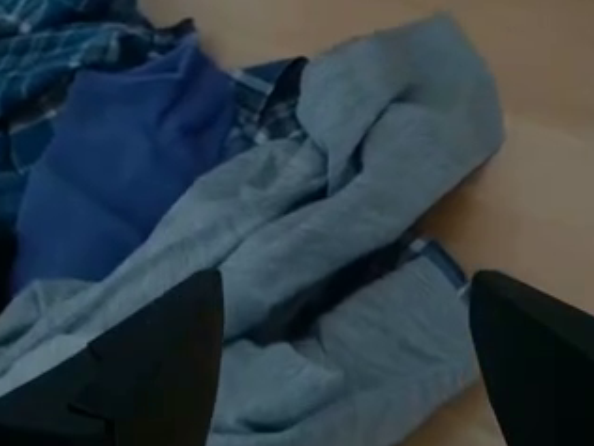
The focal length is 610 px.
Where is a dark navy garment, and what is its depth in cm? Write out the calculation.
Pixel: (143, 125)
Opposite edges: (19, 252), (208, 57)
Apparent size = sqrt((208 - 19)^2 + (252 - 57)^2) = 272 px
True size: about 13.2 cm
Distance = focal length * true size / apparent size = 610 * 13.2 / 272 = 29.6 cm
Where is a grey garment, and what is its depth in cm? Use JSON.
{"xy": [318, 196], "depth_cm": 25.3}
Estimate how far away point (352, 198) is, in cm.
23.5
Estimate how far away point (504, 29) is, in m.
0.305
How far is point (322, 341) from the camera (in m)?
0.218
